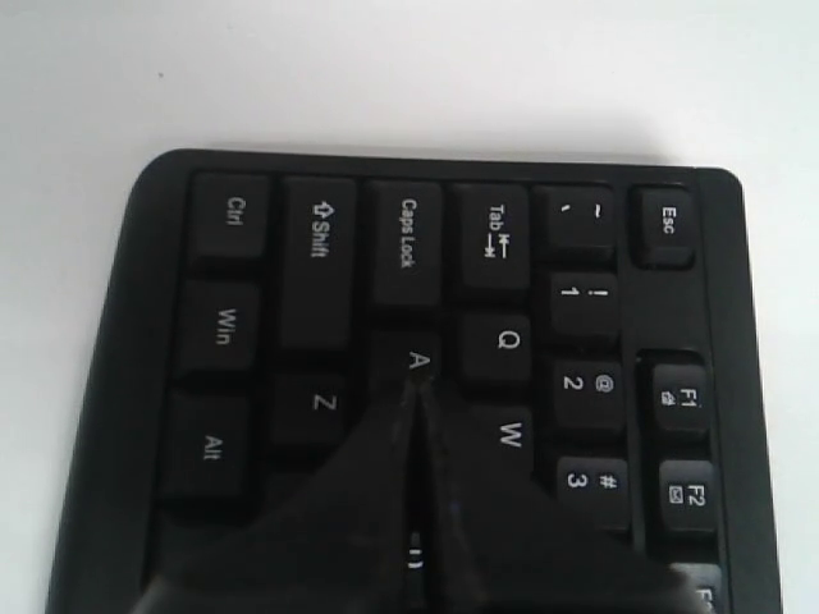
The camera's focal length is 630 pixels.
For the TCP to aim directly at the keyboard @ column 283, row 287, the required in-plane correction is 28 millimetres to the left and 26 millimetres up.
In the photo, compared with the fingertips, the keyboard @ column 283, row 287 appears higher.
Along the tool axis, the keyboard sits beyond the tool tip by 25 millimetres.
